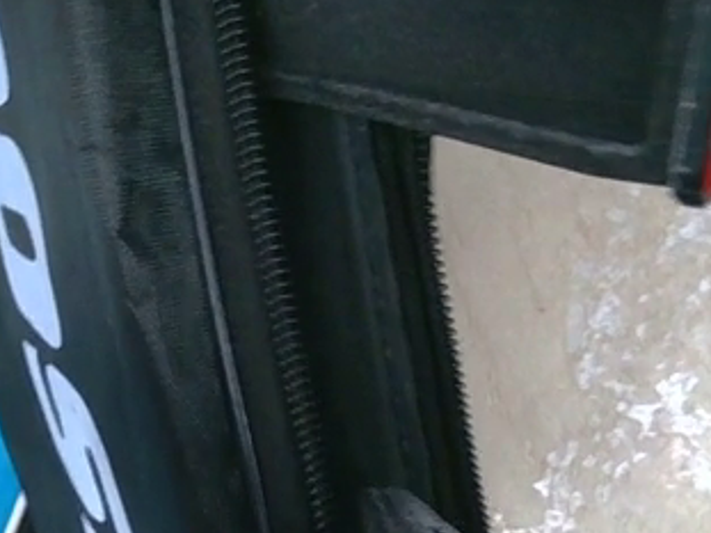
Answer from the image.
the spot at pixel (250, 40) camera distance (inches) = 5
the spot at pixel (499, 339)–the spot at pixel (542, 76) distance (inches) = 8
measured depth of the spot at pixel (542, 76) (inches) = 4
